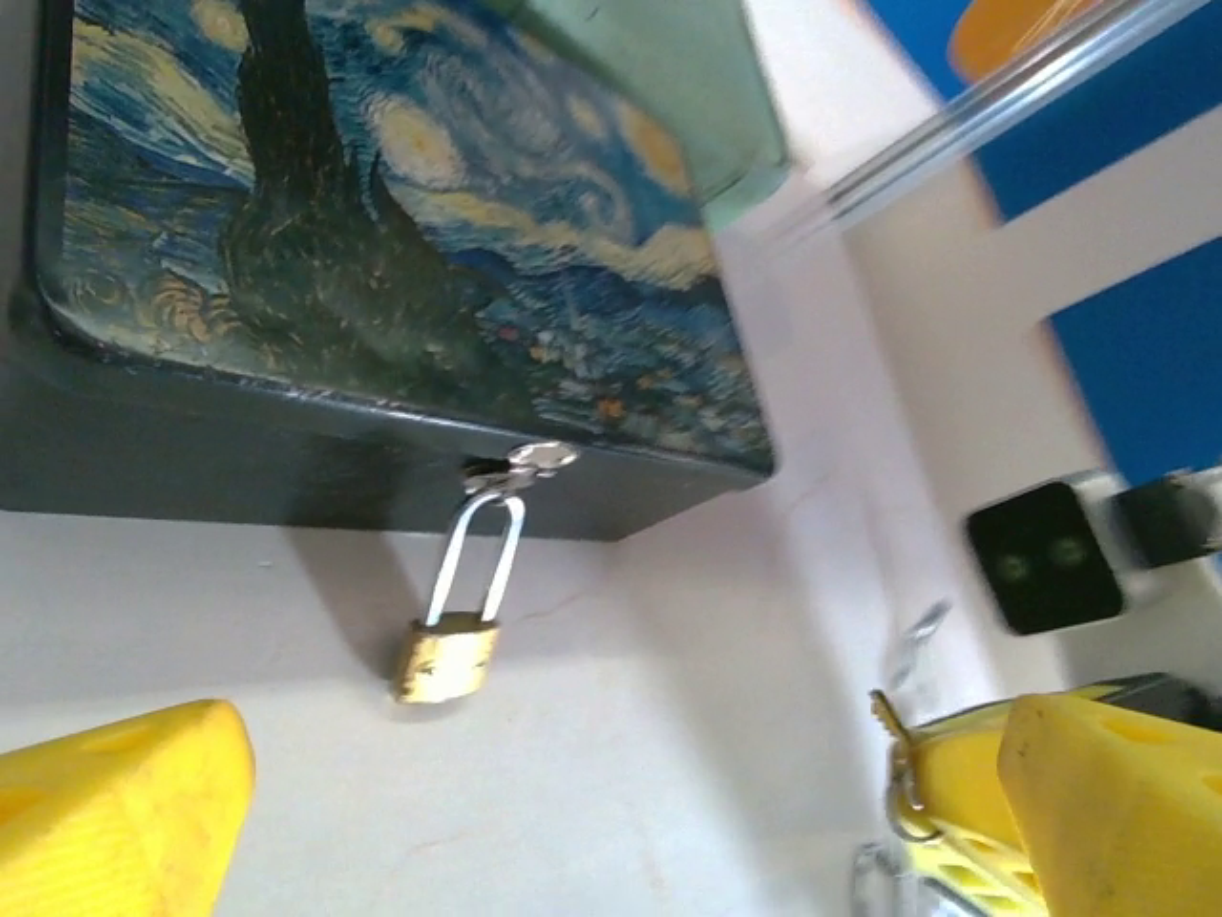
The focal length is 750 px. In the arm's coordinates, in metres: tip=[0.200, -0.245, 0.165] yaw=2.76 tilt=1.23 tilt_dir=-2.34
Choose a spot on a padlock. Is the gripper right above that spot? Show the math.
Padlock: at (449, 656)
Going straight down, the gripper lands at: (159, 852)
Offset right in the picture ≈ 0.059 m
Offset up in the picture ≈ 0.059 m
Picture right, in the arm's axes = (cos(yaw), sin(yaw)) = (cos(2.76), sin(2.76)) = (-0.928, 0.372)
Picture up, in the arm's axes = (-sin(yaw), cos(yaw)) = (-0.372, -0.928)
Move = offset right × picture right + offset up × picture up = 0.059 × (-0.928, 0.372) + 0.059 × (-0.372, -0.928) = (-0.077, -0.033) m
Target = tip + move = (0.200, -0.245) + (-0.077, -0.033) = (0.123, -0.278) m
Length of the move = √((-0.077)² + (-0.033)²) = 0.084 m
Lined up (within 0.02 m)? 0.084 ≥ 0.02, so no
